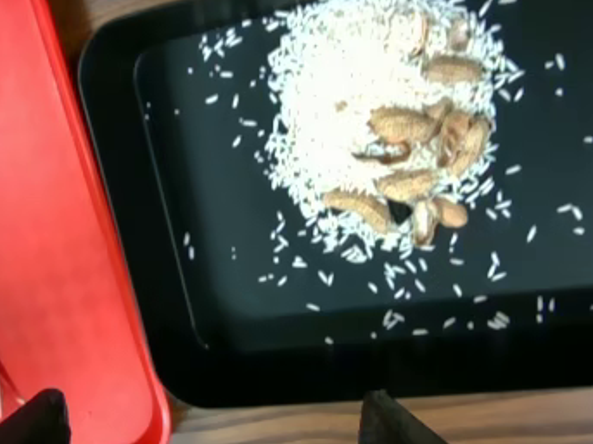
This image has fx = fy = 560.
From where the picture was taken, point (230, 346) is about 30.1 cm away.
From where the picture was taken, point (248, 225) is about 28.1 cm away.
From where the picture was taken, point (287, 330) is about 29.5 cm away.
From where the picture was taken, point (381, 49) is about 25.1 cm away.
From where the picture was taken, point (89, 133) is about 24.2 cm away.
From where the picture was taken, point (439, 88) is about 25.2 cm away.
